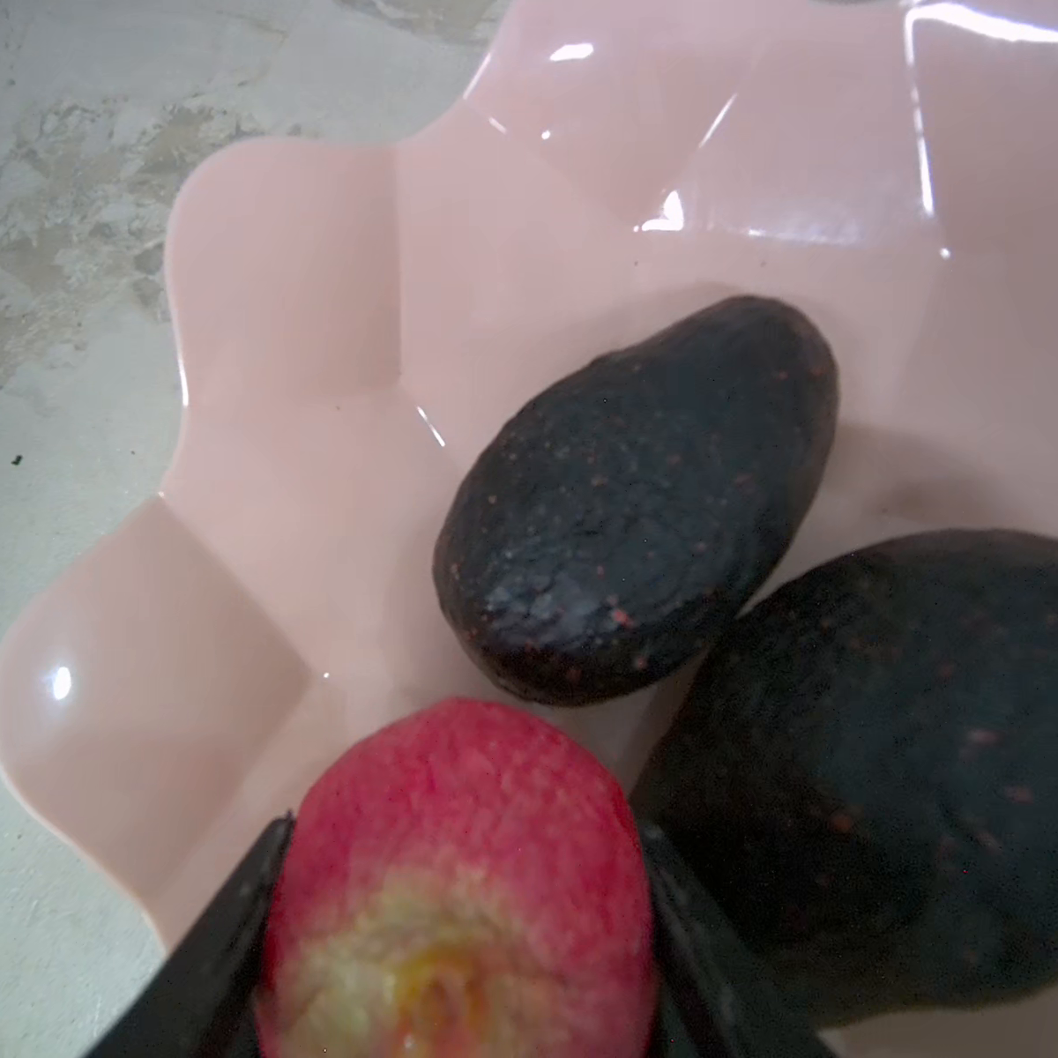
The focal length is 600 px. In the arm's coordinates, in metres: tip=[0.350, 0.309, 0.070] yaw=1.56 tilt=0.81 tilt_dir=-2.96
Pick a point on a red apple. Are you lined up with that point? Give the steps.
Red apple: pixel (460, 912)
Going straight down, the gripper lands at: (453, 861)
Error right in the image ≈ 0.007 m
Error up in the image ≈ 0.000 m
Image right, in the arm's axes = (cos(yaw), sin(yaw)) = (cos(1.56), sin(1.56)) = (0.011, 1.000)
Image up, in the arm's axes = (-sin(yaw), cos(yaw)) = (-1.000, 0.011)
Move = error right × image right + error up × image up = 0.007 × (0.011, 1.000) + 0.000 × (-1.000, 0.011) = (0.000, 0.007) m
Goal = tip + move = (0.350, 0.309) + (0.000, 0.007) = (0.350, 0.316) m
Distance to move = √(0.000² + 0.007²) = 0.007 m
Lined up (within 0.02 m)? 0.007 < 0.02, so yes
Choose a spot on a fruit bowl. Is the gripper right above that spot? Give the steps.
Fruit bowl: pixel (1018, 185)
Going straight down, the gripper lands at: (453, 861)
Error right in the image ≈ 0.118 m
Error up in the image ≈ 0.117 m
Image right, in the arm's axes = (cos(yaw), sin(yaw)) = (cos(1.56), sin(1.56)) = (0.011, 1.000)
Image up, in the arm's axes = (-sin(yaw), cos(yaw)) = (-1.000, 0.011)
Move = error right × image right + error up × image up = 0.118 × (0.011, 1.000) + 0.117 × (-1.000, 0.011) = (-0.116, 0.119) m
Goal = tip + move = (0.350, 0.309) + (-0.116, 0.119) = (0.234, 0.428) m
Distance to move = √((-0.116)² + 0.119²) = 0.166 m
Lined up (within 0.02 m)? 0.166 ≥ 0.02, so no
